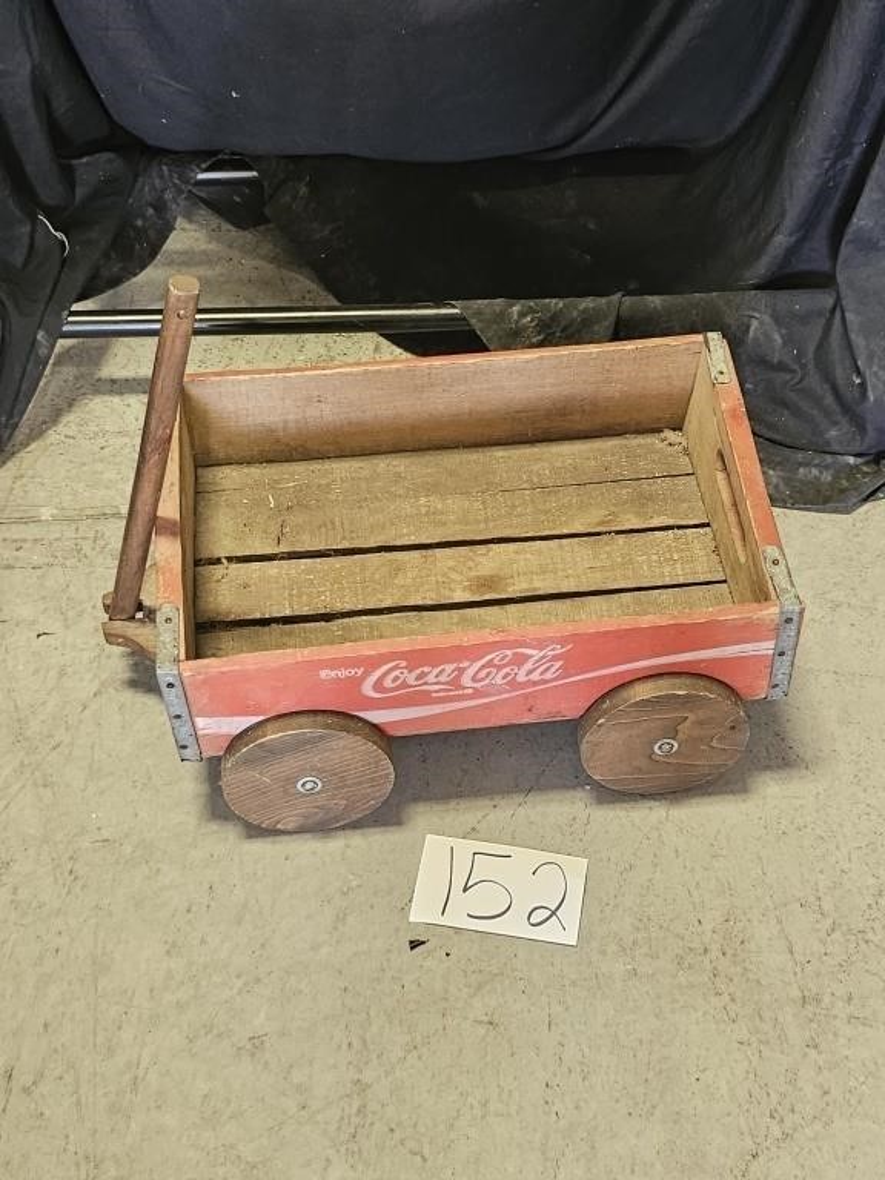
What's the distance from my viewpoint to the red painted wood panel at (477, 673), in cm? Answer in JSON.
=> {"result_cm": 142.6}
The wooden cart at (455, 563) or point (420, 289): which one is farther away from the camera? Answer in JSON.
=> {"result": "point (420, 289)"}
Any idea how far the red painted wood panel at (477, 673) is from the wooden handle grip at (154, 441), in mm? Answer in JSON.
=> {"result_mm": 282}
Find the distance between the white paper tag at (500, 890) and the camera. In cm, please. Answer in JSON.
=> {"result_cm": 150.8}
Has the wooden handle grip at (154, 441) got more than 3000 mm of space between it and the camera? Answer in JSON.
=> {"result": false}
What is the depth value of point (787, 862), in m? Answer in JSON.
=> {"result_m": 1.518}
